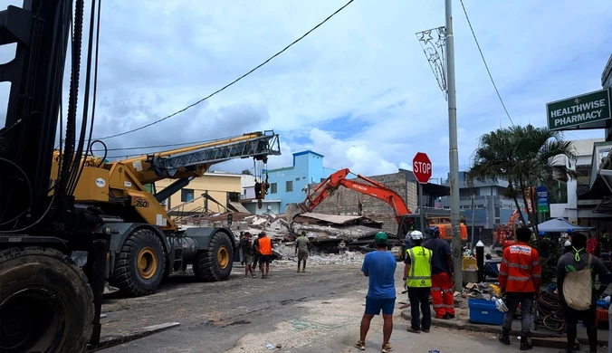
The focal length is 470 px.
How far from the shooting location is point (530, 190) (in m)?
14.7

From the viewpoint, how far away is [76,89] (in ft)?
17.6

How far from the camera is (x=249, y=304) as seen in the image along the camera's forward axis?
10.2 meters

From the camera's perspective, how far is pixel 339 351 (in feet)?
21.0

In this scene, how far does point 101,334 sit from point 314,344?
10.8 ft

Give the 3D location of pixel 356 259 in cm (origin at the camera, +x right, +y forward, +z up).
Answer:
(254, 2381, -419)

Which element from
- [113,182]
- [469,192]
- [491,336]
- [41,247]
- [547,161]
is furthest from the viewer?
[469,192]

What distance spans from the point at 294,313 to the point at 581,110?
40.3 feet

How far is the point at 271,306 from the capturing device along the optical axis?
9938 millimetres

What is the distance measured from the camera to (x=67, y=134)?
5.40 m

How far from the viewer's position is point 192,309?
9617 millimetres

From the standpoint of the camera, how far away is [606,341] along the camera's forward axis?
20.7 ft

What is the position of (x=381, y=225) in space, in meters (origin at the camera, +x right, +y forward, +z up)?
(4.76, 29.70, -3.11)

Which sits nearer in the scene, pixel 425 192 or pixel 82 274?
pixel 82 274

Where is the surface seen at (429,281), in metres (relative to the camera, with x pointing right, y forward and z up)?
(1.95, 7.42, -1.66)

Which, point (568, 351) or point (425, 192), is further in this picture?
point (425, 192)

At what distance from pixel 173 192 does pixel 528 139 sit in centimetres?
1084

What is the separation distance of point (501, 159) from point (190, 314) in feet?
33.3

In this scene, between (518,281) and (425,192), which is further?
(425,192)

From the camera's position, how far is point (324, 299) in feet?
36.0

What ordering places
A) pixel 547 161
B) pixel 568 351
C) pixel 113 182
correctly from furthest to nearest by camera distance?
pixel 547 161 > pixel 113 182 > pixel 568 351

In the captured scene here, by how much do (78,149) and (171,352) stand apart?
2.93 metres

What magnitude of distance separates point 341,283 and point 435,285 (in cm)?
621
